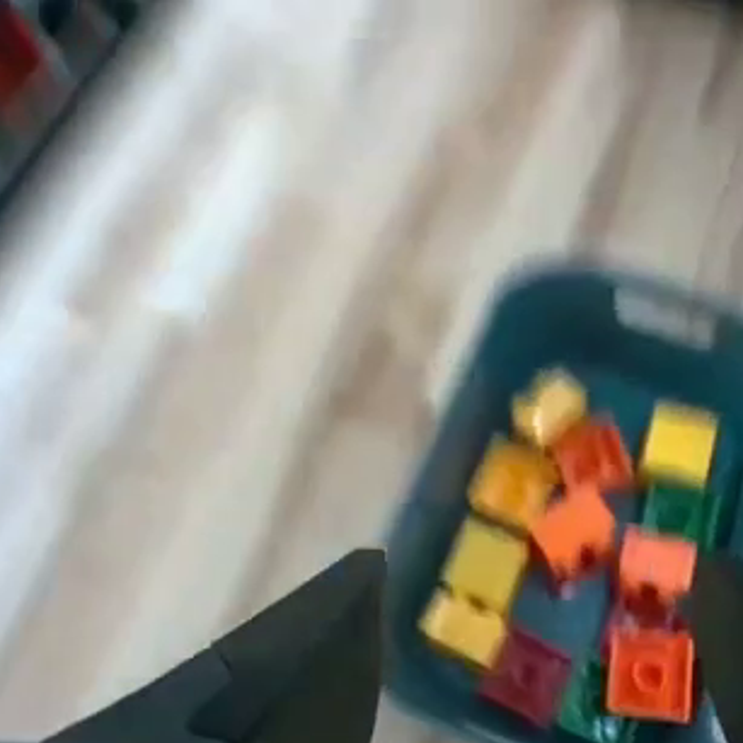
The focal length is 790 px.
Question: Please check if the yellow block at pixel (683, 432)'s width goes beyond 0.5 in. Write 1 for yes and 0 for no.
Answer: 1

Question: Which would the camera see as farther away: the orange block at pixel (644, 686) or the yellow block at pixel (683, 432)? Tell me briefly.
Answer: That's the yellow block.

